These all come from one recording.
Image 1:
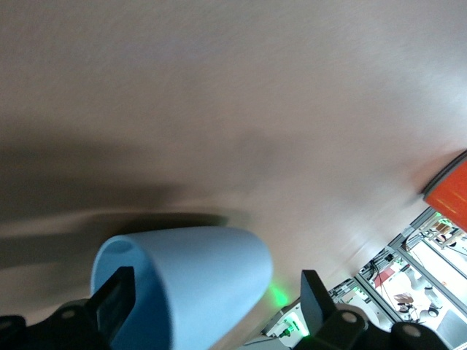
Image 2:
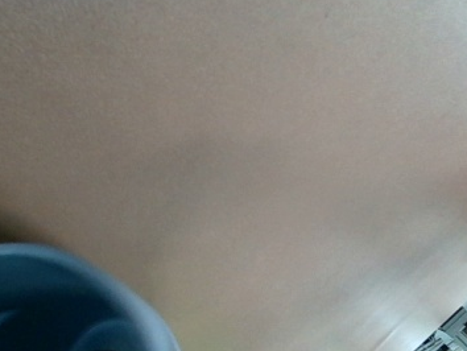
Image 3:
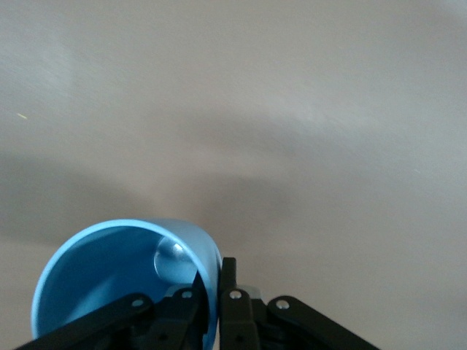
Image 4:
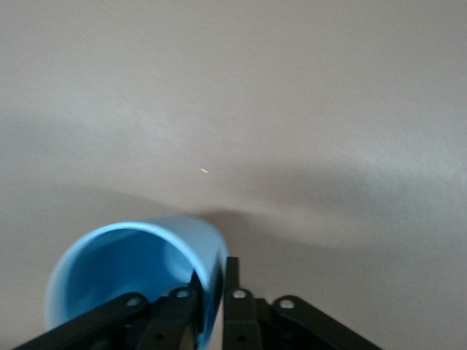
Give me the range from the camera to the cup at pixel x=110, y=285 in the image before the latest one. 17.3 cm.
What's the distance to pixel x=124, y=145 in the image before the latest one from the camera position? 26.0 cm.
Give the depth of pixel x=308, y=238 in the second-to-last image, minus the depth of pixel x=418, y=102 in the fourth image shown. 11.4 cm.
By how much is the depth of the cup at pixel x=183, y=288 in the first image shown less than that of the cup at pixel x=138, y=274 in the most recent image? 6.2 cm.
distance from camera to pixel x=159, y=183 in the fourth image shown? 23.3 cm.
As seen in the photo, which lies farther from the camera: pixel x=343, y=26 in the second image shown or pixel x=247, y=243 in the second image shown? Pixel x=247, y=243 in the second image shown.
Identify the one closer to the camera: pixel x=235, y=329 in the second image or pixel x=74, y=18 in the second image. Pixel x=74, y=18 in the second image.
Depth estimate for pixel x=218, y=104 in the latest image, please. 22.7 cm.
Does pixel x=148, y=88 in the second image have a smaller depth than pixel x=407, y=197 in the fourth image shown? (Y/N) Y.
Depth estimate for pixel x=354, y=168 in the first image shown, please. 31.8 cm.
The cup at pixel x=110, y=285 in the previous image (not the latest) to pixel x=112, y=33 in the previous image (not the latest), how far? 20.0 cm.
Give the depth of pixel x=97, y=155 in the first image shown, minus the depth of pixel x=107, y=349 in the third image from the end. -5.3 cm.
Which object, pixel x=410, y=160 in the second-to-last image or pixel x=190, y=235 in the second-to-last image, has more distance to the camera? Pixel x=410, y=160 in the second-to-last image.
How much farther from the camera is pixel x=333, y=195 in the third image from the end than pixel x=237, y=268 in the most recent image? 13.8 cm.
